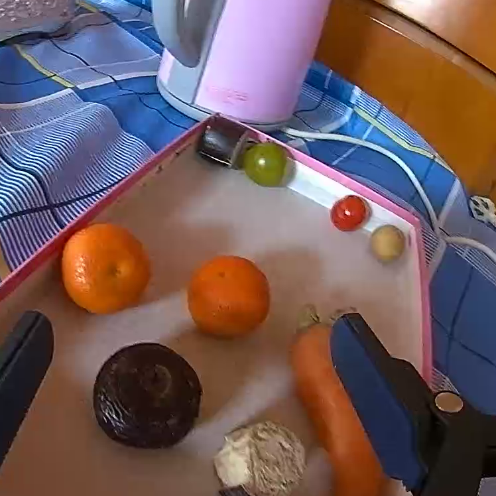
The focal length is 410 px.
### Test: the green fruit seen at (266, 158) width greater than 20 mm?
yes

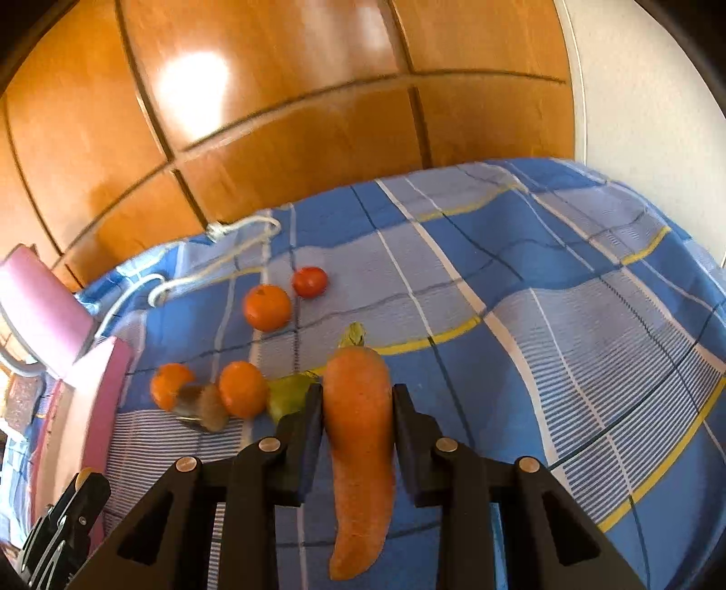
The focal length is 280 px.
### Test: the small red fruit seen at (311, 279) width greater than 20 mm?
yes

